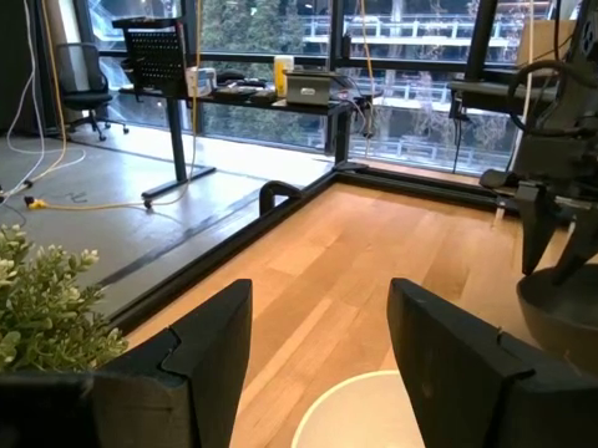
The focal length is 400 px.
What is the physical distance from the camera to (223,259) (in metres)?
0.537

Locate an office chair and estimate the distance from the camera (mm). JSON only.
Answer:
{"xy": [77, 81], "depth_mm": 3516}

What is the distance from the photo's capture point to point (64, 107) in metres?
3.534

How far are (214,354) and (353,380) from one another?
0.696ft

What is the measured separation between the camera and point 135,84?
2.392 meters

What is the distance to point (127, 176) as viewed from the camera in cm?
308.2

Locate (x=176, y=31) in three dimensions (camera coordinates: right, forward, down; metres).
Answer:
(-0.643, 2.087, -1.006)

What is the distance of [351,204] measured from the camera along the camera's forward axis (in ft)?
2.390

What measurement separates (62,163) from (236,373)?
3.765 metres

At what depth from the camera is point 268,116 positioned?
3490 millimetres

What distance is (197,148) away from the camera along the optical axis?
3.635 m

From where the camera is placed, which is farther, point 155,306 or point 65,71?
point 65,71

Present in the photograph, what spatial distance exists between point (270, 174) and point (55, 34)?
2278 millimetres

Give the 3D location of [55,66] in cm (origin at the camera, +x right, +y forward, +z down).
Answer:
(-205.9, 332.4, -133.1)

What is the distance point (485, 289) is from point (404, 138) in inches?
112.69

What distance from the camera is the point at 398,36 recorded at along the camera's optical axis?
2964 millimetres

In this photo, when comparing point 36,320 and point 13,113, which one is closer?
point 36,320

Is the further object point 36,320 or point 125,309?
point 125,309
